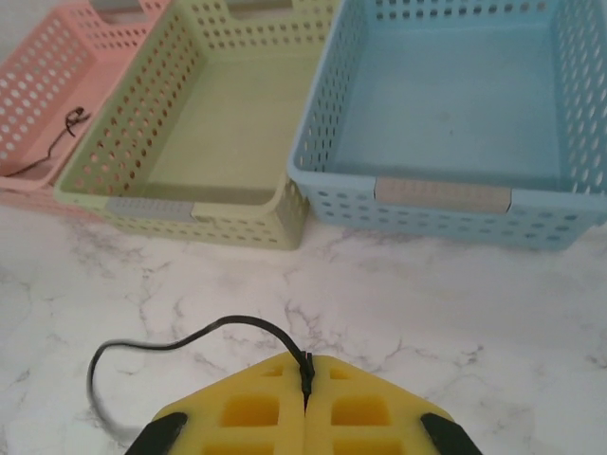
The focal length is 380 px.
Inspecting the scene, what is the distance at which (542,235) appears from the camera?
0.256 meters

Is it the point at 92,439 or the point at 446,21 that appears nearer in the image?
the point at 92,439

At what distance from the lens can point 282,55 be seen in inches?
18.11

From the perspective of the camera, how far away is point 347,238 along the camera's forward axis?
1.056ft

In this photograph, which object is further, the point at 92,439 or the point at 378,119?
the point at 378,119

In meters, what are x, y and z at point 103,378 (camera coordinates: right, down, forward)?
(-0.167, 0.124, 0.311)

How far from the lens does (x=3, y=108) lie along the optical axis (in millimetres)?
462

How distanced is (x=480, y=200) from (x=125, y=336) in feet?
0.988

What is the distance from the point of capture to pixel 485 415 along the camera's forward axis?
0.777 ft

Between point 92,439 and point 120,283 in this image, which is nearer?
point 92,439

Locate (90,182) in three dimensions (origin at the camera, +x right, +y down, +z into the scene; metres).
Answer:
(-0.198, -0.045, 0.345)

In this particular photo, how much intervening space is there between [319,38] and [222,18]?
12.0 cm

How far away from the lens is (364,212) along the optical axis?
28.7cm

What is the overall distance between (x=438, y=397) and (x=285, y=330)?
0.119m

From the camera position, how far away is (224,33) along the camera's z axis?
459mm

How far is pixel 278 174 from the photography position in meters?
0.371

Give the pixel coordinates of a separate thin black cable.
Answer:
(238, 319)

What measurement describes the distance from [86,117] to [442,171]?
0.454 metres
